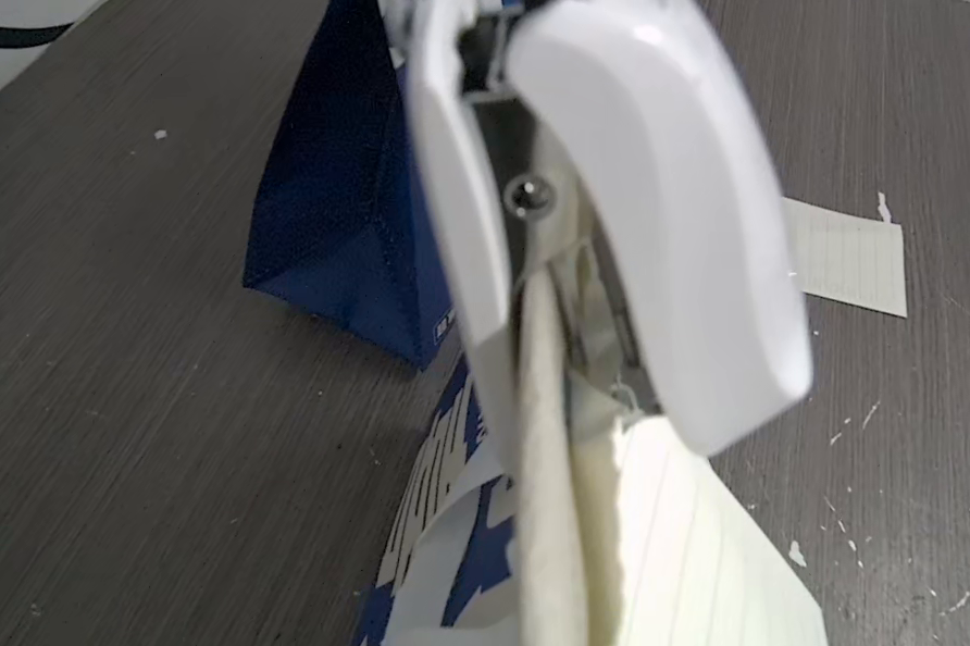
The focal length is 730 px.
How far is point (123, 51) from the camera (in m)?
0.49
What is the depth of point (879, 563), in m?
0.34
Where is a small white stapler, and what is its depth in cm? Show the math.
Pixel: (588, 145)
Edges: (436, 236), (767, 152)
Size in the image = √((767 - 436)² + (236 - 152)²) = 341 px
Physical size ≈ 3.2 cm
Distance from the camera = focal length · physical size / size in the image = 730 · 3.2 / 341 = 6.9 cm
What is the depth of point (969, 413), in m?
0.39
